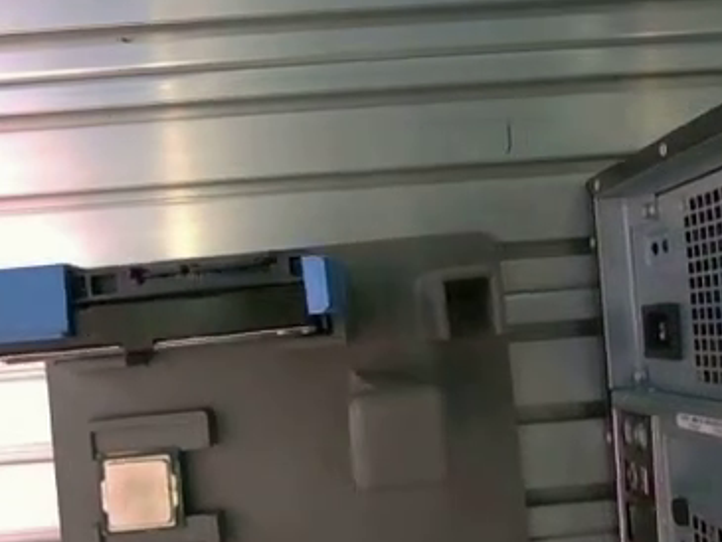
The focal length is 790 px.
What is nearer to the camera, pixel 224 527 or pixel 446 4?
pixel 224 527

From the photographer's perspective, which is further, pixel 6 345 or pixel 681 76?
pixel 681 76

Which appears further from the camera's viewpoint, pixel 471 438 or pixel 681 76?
pixel 681 76

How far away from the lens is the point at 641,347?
1.188 ft

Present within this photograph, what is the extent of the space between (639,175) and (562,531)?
17.2 centimetres

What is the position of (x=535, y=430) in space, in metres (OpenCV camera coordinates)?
(0.083, 0.077, 0.377)

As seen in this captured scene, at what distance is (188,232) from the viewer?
14.79 inches

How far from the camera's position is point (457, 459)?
36.8 cm

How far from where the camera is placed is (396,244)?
1.232 ft

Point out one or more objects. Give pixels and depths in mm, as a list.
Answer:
- disk [133,307]: 219 mm
- processor chip [139,493]: 344 mm

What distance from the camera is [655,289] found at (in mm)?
348

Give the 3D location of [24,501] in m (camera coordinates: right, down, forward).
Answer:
(-0.159, 0.109, 0.361)

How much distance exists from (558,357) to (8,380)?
0.26 m

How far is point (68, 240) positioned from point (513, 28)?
240mm

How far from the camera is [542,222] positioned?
385 millimetres

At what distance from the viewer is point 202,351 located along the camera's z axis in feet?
1.19

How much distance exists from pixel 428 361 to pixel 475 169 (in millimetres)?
96

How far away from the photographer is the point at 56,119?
378 mm
